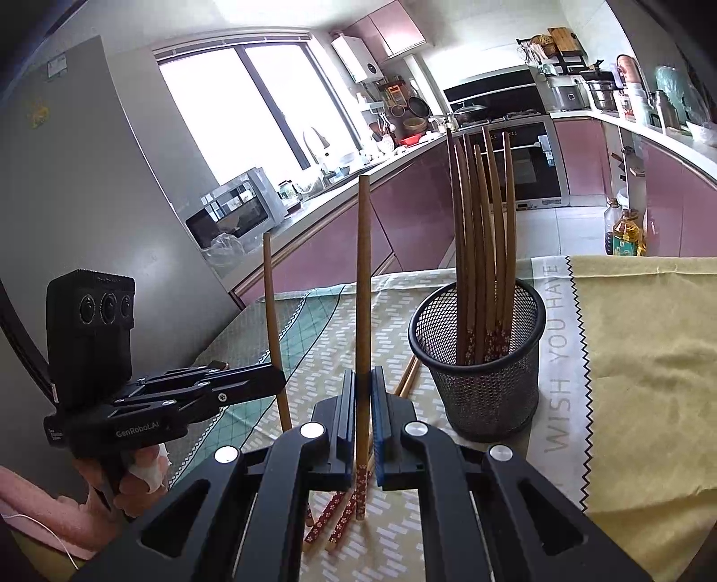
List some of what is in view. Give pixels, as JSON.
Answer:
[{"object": "grey fridge", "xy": [90, 179]}, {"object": "yellow cloth", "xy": [650, 358]}]

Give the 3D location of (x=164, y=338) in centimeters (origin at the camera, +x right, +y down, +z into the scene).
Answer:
(-43.2, 6.3, 49.5)

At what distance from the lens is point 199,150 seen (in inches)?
41.44

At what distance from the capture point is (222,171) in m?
1.244

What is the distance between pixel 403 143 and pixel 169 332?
2.344 metres

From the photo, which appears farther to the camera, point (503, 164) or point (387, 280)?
point (503, 164)

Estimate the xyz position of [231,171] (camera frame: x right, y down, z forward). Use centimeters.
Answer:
(-72.7, -78.7, 129.4)

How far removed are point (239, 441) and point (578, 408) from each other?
0.361m

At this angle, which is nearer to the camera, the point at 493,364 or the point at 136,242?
the point at 493,364

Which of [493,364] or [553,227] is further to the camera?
[553,227]

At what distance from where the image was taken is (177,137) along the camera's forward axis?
94.3cm

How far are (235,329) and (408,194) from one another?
1.205 metres

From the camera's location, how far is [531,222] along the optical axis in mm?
1746

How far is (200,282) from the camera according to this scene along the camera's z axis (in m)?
0.563

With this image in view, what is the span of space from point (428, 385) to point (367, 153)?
233.7 centimetres

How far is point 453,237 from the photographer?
1866mm

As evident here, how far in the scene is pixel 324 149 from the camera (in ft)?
4.549

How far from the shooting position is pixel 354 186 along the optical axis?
3.488 feet
